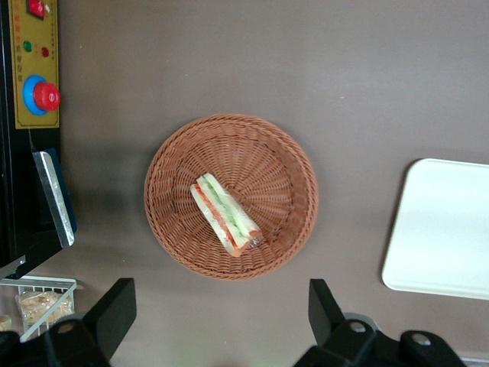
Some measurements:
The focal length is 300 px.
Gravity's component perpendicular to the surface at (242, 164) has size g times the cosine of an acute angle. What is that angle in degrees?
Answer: roughly 3°
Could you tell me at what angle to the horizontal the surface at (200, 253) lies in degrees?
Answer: roughly 50°
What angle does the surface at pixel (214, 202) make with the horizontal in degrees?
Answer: roughly 42°
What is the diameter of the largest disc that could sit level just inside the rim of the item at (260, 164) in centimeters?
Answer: roughly 27.5 cm
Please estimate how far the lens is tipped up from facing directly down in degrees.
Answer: roughly 14°
